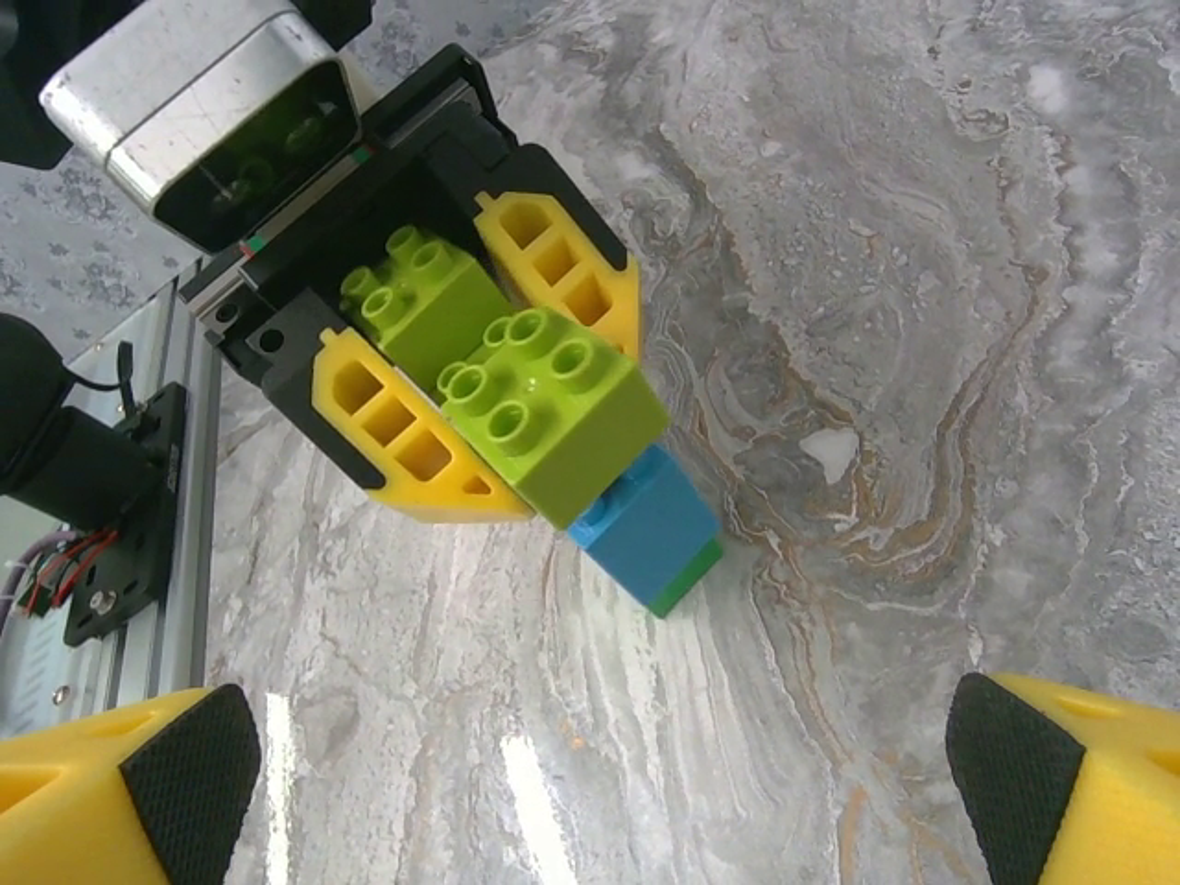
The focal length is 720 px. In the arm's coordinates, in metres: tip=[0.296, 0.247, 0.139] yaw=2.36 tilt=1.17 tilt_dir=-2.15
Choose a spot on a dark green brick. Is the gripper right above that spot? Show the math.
Dark green brick: at (692, 581)
Spot straight below the gripper: (819, 862)
Error right in the image ≈ -0.023 m
Error up in the image ≈ 0.081 m
Image right, in the arm's axes = (cos(yaw), sin(yaw)) = (cos(2.36), sin(2.36)) = (-0.710, 0.704)
Image up, in the arm's axes = (-sin(yaw), cos(yaw)) = (-0.704, -0.710)
Move = error right × image right + error up × image up = -0.023 × (-0.710, 0.704) + 0.081 × (-0.704, -0.710) = (-0.041, -0.074) m
New position = tip + move = (0.296, 0.247) + (-0.041, -0.074) = (0.255, 0.173) m
Length of the move = √((-0.041)² + (-0.074)²) = 0.085 m
Lined up (within 0.02 m)? 0.085 ≥ 0.02, so no
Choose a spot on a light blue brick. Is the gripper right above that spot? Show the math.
Light blue brick: at (646, 522)
Spot straight below the gripper: (819, 862)
Error right in the image ≈ -0.017 m
Error up in the image ≈ 0.071 m
Image right, in the arm's axes = (cos(yaw), sin(yaw)) = (cos(2.36), sin(2.36)) = (-0.710, 0.704)
Image up, in the arm's axes = (-sin(yaw), cos(yaw)) = (-0.704, -0.710)
Move = error right × image right + error up × image up = -0.017 × (-0.710, 0.704) + 0.071 × (-0.704, -0.710) = (-0.038, -0.062) m
New position = tip + move = (0.296, 0.247) + (-0.038, -0.062) = (0.258, 0.185) m
Length of the move = √((-0.038)² + (-0.062)²) = 0.073 m
Lined up (within 0.02 m)? 0.073 ≥ 0.02, so no
